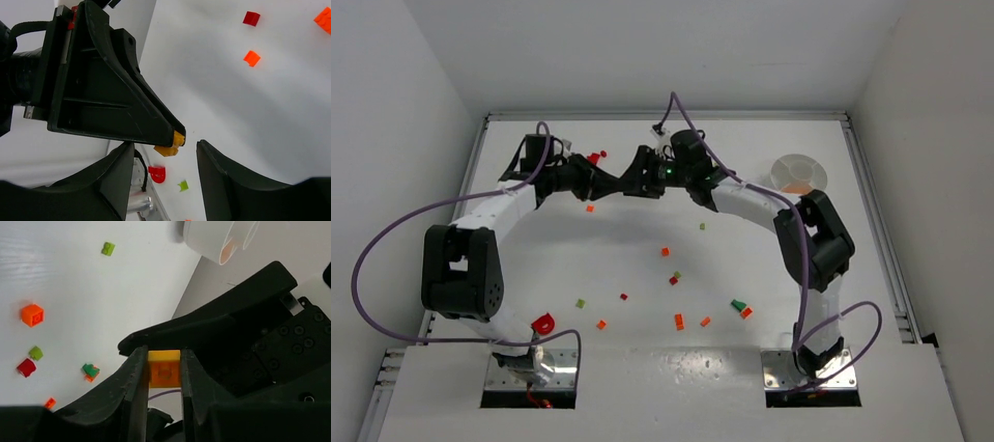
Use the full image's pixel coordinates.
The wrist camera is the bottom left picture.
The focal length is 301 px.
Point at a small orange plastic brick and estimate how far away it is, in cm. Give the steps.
Location: (165, 372)
Edges: (163, 351), (164, 387)
Apparent size = √((164 − 163)² + (387 − 351)²) = 36 px
Actual size ≈ 1.8 cm
Distance = focal length × actual size / apparent size = 301 × 1.8 / 36 = 15.1 cm
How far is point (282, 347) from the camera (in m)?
0.195
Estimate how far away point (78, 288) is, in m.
0.367
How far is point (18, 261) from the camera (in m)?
0.262
